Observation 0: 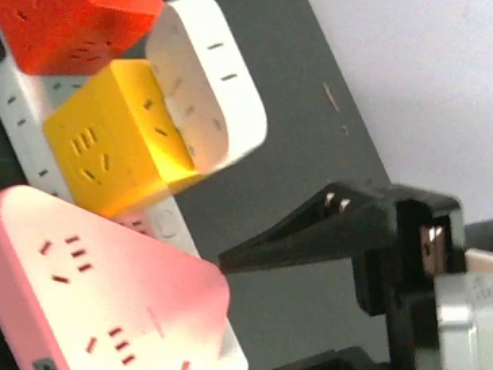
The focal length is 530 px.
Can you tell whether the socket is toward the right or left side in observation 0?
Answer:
Left
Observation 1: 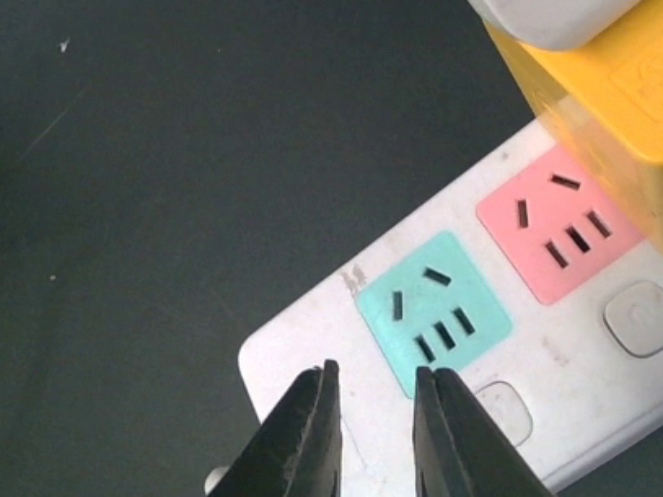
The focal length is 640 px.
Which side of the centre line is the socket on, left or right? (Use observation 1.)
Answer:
Right
